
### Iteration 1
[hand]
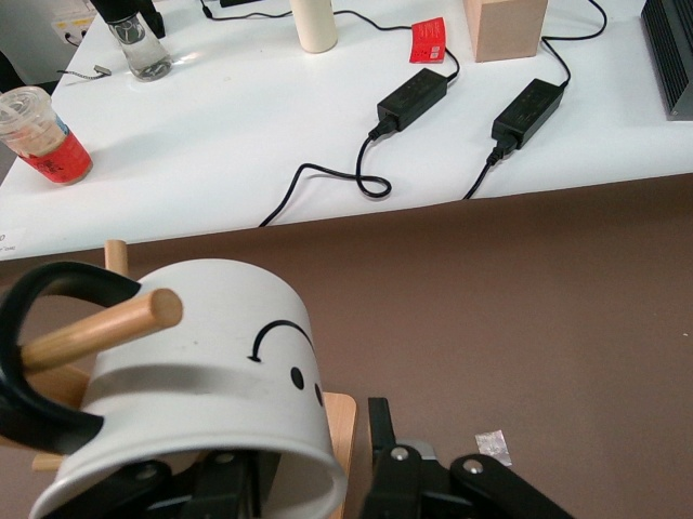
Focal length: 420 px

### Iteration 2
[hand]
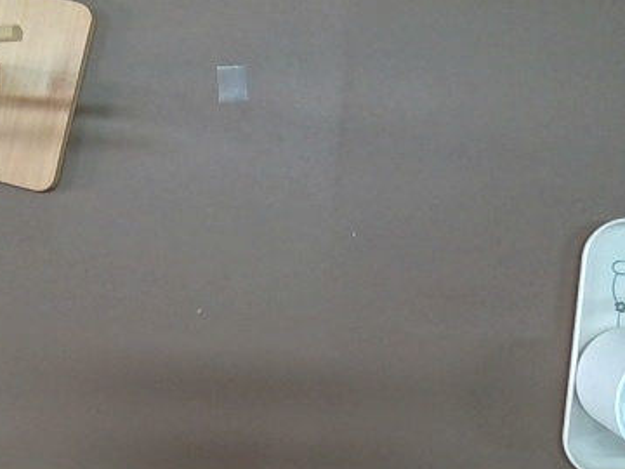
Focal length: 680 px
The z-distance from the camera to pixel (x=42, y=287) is 560 millimetres.
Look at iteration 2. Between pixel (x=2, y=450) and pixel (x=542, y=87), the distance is 557 millimetres.
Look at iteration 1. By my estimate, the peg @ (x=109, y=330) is 101 millimetres from the camera.
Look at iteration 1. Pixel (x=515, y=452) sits 362 millimetres from the camera.
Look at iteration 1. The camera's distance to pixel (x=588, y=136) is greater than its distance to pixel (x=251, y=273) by 375 millimetres.
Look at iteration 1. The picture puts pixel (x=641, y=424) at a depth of 360 millimetres.
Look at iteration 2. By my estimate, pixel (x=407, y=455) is 580 millimetres from the camera.
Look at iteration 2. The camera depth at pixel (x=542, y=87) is 580 millimetres.
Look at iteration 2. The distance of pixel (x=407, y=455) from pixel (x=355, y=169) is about 249 millimetres.
